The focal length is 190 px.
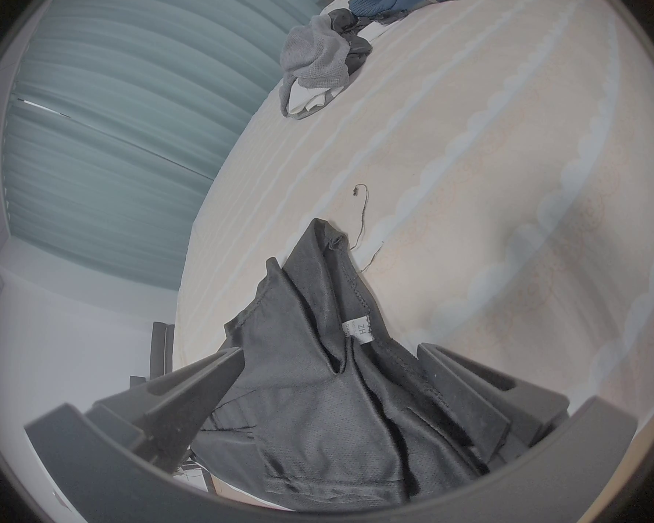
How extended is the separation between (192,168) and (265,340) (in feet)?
5.137

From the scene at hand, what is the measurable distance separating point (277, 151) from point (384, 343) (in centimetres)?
39.5

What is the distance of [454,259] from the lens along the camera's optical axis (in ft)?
0.327

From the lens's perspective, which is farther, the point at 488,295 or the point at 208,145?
the point at 208,145

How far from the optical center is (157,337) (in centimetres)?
155.8

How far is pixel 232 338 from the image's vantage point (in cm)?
22.7

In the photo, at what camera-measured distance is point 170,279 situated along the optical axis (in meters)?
1.976

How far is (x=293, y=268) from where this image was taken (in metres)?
0.185

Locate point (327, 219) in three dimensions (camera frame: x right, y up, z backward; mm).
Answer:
(1, 41, -185)

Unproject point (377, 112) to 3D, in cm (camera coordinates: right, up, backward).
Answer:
(5.7, 16.6, -17.5)

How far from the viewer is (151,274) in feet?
5.826

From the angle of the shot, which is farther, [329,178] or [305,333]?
[329,178]

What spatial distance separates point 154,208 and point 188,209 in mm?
310

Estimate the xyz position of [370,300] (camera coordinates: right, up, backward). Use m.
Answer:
(0.030, -0.027, -0.131)

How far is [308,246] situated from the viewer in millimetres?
170

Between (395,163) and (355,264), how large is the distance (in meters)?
0.092

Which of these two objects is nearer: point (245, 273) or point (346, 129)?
point (346, 129)

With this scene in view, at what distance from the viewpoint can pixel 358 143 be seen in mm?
183

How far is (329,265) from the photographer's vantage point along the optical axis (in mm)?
157

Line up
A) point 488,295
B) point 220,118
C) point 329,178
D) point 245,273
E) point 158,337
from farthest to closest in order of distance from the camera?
1. point 158,337
2. point 220,118
3. point 245,273
4. point 329,178
5. point 488,295

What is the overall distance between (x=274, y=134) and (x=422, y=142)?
42.0cm

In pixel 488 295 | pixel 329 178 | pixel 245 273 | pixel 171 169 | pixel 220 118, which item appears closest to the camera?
pixel 488 295

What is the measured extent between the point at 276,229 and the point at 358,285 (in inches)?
6.28
